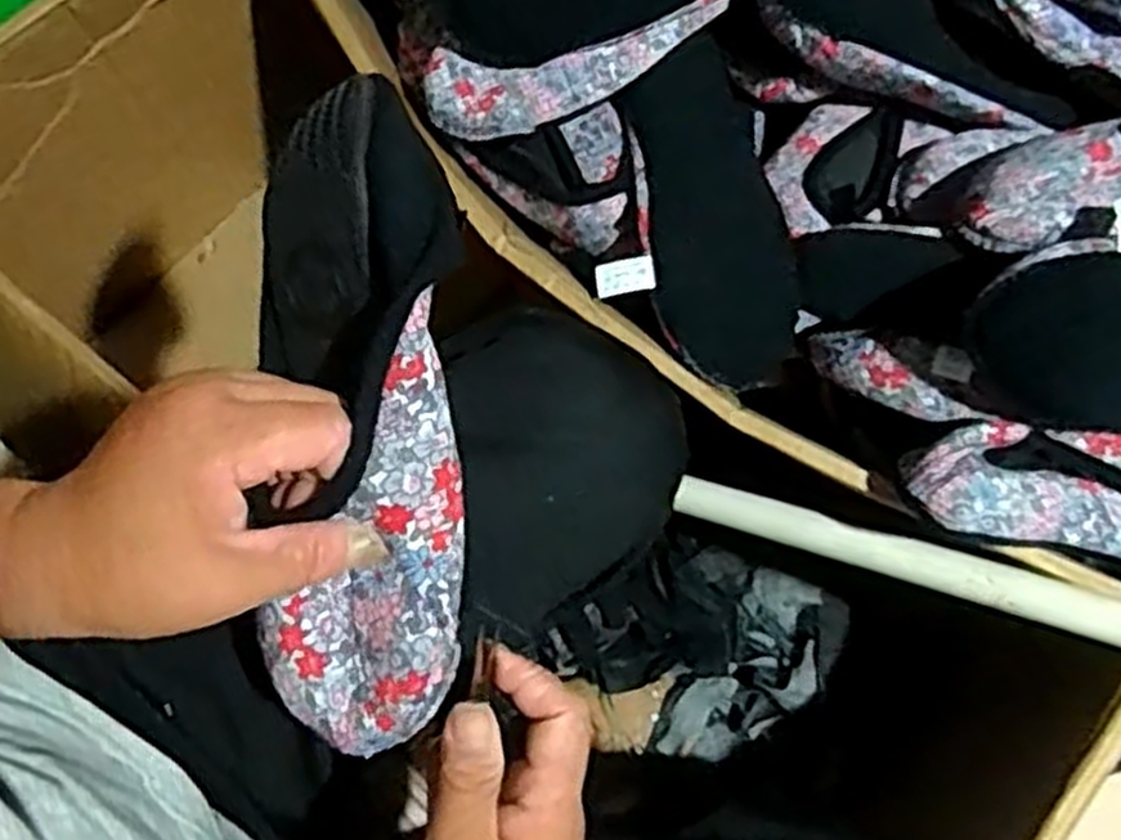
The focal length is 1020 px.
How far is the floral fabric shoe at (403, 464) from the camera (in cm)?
37.0
